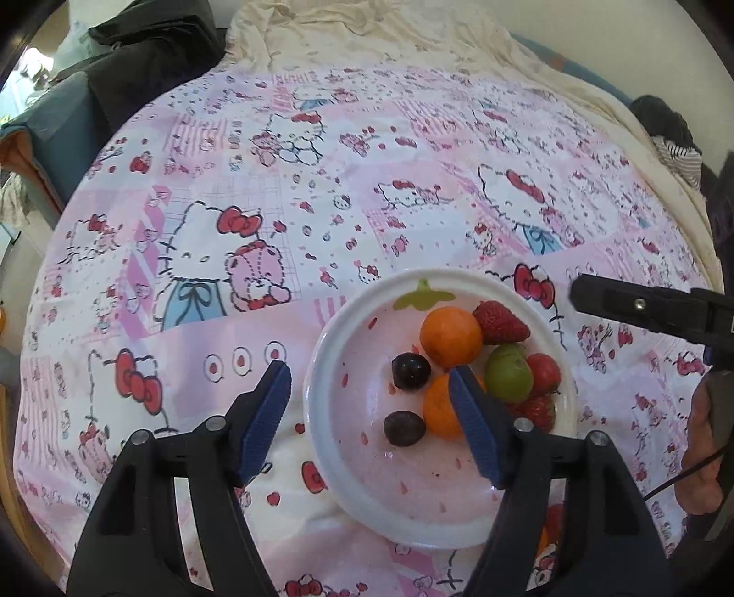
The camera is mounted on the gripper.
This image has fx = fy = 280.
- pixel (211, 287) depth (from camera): 0.176 m
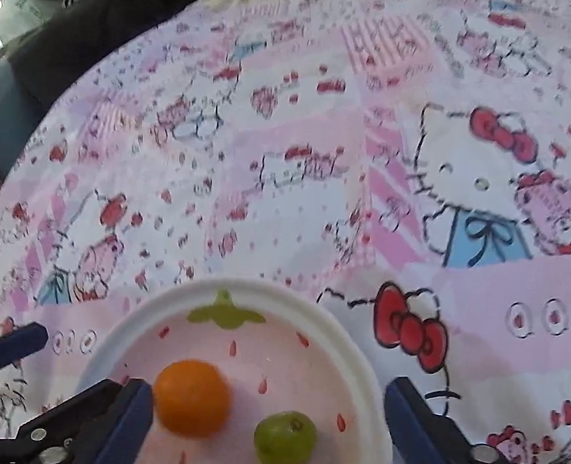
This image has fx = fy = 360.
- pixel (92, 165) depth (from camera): 0.360 m
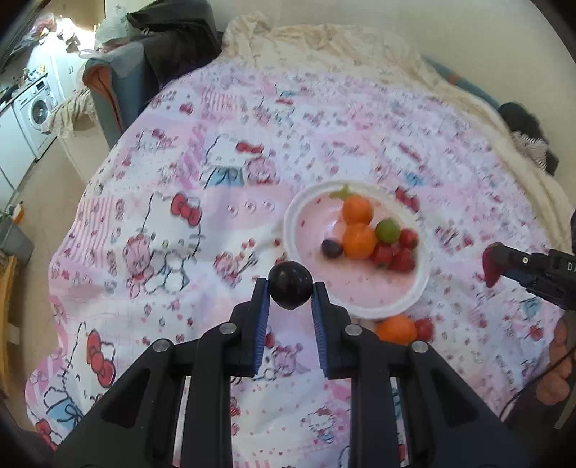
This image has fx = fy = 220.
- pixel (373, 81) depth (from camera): 0.738 m
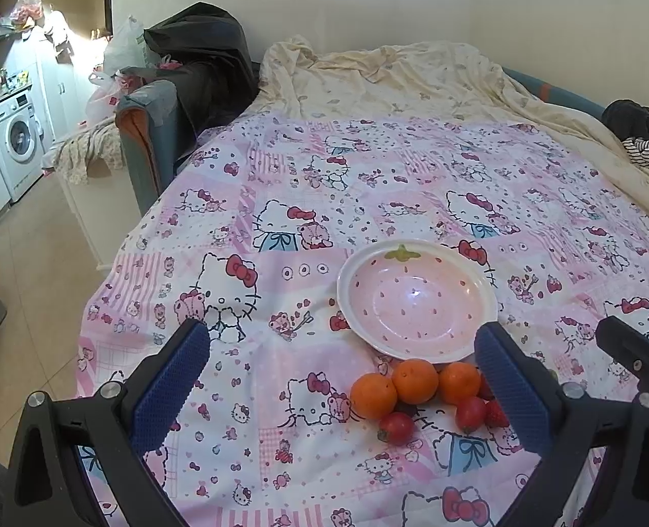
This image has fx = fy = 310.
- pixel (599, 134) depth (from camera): 0.639 m
